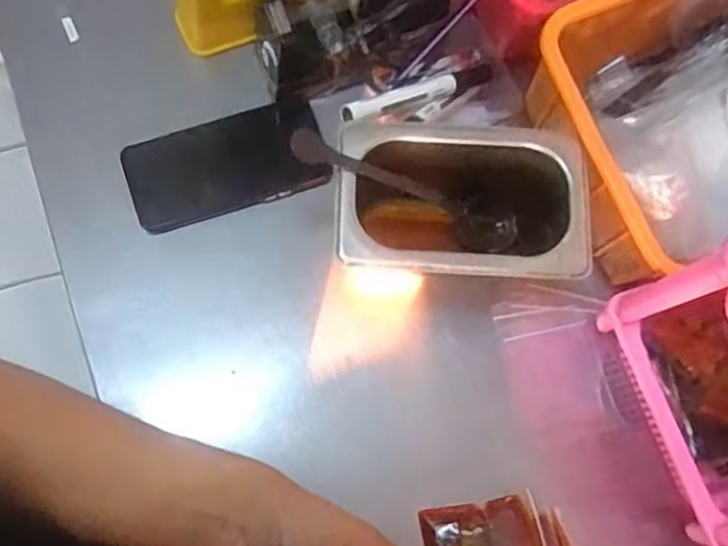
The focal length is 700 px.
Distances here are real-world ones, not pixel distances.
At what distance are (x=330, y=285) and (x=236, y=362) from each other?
9.9 cm

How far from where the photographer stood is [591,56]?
24.16 inches

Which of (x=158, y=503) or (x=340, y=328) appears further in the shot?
(x=340, y=328)

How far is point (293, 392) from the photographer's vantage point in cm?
55.6

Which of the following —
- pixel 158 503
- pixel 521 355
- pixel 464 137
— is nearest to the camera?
pixel 158 503

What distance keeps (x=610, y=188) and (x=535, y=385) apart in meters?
0.160

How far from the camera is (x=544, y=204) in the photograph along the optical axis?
60.7cm

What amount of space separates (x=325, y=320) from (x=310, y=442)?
0.323 feet

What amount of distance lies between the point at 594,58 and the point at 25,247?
142.2 centimetres

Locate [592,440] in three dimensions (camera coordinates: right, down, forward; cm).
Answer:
(17.7, 13.5, 57.7)

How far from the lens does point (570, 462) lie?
0.575 metres

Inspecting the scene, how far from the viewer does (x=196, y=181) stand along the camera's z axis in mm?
585

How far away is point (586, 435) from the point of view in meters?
0.576

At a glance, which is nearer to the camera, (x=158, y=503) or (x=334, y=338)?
(x=158, y=503)

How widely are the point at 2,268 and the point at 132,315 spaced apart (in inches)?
50.32

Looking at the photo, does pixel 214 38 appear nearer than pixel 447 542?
No

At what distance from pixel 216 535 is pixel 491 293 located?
0.331 metres

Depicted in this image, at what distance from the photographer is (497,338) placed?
1.921 ft

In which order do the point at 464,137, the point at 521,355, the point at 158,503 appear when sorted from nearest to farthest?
the point at 158,503 < the point at 464,137 < the point at 521,355

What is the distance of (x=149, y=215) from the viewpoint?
0.570 metres

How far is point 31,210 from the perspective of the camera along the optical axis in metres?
1.570

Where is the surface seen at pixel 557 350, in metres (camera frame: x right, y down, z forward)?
(0.152, 0.064, 0.588)

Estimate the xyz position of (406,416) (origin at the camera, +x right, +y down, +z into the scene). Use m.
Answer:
(0.032, 0.116, 0.564)
